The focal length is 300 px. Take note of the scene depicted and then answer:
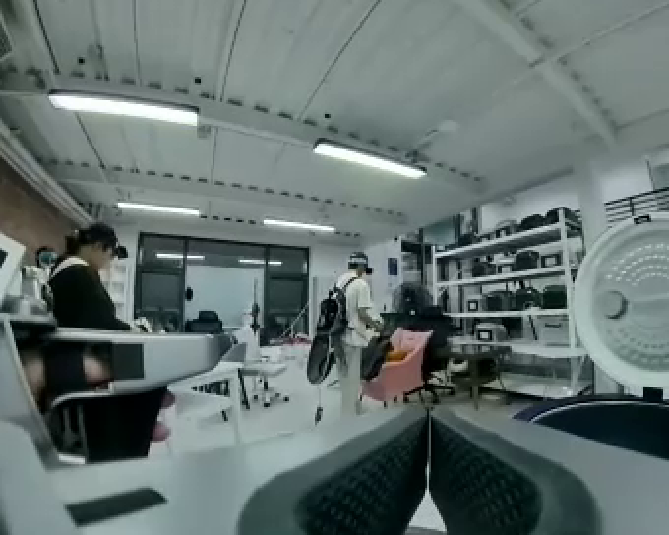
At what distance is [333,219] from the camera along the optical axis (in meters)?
4.989

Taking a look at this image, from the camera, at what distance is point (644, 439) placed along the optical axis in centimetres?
21.3

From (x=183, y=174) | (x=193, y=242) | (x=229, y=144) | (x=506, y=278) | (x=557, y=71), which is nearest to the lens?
(x=557, y=71)

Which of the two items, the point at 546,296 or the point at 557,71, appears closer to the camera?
the point at 557,71

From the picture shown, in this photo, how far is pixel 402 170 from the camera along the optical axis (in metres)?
2.860

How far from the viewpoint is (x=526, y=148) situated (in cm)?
268.2

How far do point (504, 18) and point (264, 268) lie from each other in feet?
16.331

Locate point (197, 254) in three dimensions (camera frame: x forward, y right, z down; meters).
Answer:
(5.262, -2.375, -0.212)

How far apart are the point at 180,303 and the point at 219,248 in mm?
1188

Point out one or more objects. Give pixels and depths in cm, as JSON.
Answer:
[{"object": "dark blue rice cooker", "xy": [642, 433], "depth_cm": 21.9}]

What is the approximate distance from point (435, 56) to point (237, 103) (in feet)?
5.677

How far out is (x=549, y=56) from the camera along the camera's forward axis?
136.5 cm

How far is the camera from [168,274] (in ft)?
17.294

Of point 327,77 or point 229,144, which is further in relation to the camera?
point 229,144

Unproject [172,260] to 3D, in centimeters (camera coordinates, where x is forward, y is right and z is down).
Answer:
(529.8, -287.7, -11.3)

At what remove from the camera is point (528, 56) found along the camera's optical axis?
4.462ft

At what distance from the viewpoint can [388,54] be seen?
1.835m

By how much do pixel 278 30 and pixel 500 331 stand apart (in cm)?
349.8
